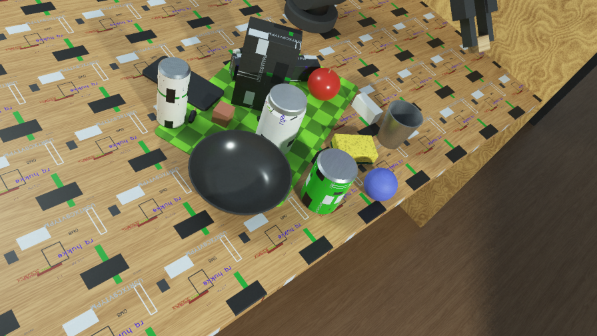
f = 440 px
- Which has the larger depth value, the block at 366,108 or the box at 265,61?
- the block
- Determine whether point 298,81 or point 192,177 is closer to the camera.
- point 192,177
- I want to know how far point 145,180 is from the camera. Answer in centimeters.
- 75.4 cm
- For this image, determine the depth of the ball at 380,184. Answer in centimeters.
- 81.9 cm
